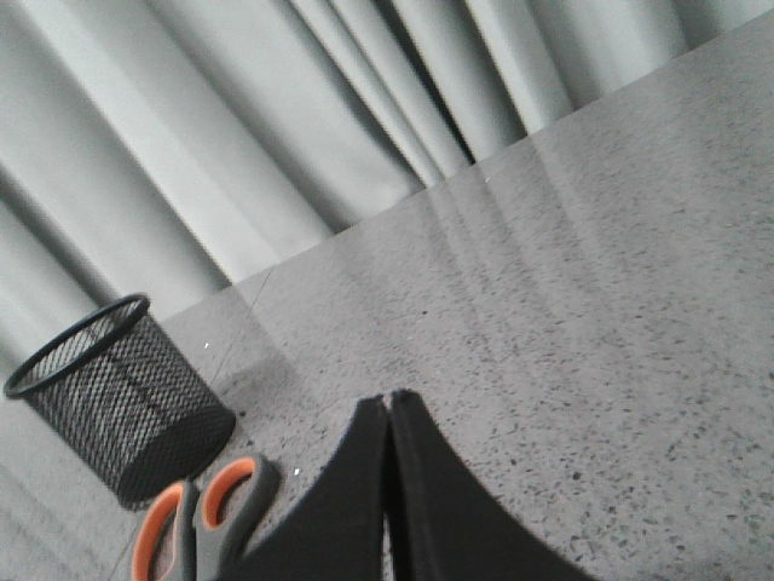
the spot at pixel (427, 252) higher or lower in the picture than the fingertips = higher
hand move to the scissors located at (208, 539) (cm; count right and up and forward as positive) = -8, -13, +11
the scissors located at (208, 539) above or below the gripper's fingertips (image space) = below
